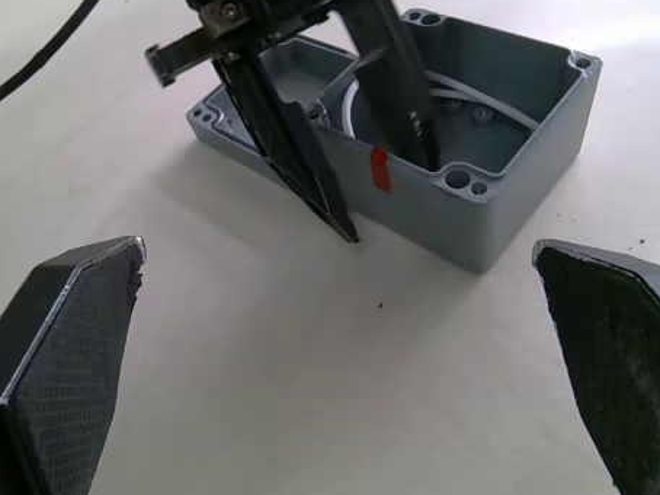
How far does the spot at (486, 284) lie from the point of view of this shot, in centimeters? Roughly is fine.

The spot at (486, 284) sits about 20 cm away.

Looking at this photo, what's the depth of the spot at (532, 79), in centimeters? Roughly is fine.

The camera is 21 cm from the spot at (532, 79).

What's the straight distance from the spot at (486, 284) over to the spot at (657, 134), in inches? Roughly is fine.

Best guess: 3 in.

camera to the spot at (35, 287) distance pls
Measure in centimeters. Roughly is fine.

About 7 cm.

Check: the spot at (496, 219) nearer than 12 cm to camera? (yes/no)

no

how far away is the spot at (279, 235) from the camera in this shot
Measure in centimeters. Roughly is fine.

Close to 22 cm.

